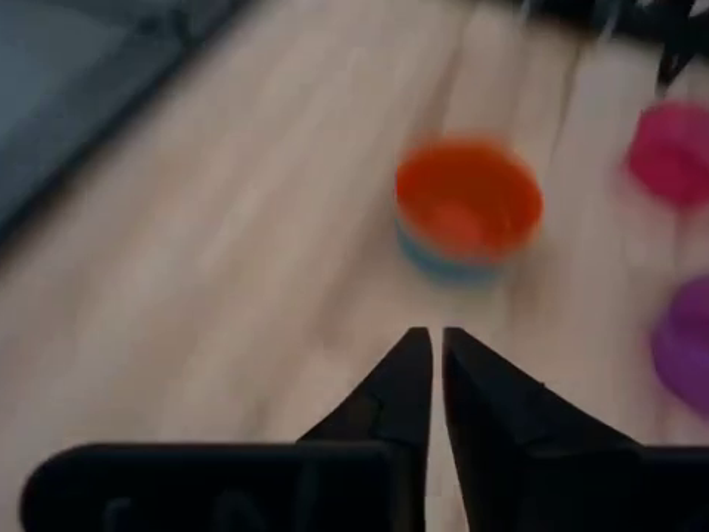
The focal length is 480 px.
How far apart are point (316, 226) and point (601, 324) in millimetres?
253

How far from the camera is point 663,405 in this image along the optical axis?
1.116 ft

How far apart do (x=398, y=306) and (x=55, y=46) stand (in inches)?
73.66

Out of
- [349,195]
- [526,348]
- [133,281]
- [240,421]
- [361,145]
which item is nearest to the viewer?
[240,421]

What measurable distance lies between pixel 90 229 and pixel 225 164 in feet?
0.414

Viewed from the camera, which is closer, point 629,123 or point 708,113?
point 708,113

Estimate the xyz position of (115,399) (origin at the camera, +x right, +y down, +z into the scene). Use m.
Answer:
(-0.163, 0.092, 0.343)

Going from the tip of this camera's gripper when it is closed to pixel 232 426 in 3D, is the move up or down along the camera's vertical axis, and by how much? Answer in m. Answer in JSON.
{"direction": "down", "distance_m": 0.089}

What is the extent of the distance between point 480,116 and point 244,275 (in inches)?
11.67

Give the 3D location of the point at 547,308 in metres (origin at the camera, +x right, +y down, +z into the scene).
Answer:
(0.158, 0.034, 0.379)

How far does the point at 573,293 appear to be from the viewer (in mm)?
386

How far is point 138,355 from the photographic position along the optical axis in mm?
360

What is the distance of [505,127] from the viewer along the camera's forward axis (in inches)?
19.28

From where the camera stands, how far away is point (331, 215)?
433 millimetres

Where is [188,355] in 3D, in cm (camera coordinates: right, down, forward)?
(-12.0, 6.5, 36.0)

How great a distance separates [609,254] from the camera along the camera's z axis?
40.7 centimetres

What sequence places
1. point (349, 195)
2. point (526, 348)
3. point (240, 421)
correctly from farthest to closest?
point (349, 195) → point (526, 348) → point (240, 421)

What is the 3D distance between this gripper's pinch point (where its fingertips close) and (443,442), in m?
0.245

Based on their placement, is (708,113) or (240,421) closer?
(240,421)

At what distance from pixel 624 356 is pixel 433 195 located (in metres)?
0.204

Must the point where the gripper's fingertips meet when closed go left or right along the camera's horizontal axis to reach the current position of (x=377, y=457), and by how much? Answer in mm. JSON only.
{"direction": "left", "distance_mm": 18}

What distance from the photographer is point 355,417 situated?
6.5cm

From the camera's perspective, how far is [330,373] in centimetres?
35.3

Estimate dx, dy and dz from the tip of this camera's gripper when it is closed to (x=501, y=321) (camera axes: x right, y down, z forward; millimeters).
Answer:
(98, 24, 266)

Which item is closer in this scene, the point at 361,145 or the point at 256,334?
the point at 256,334

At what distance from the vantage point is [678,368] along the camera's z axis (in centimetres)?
35.1

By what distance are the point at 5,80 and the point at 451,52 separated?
1700 mm
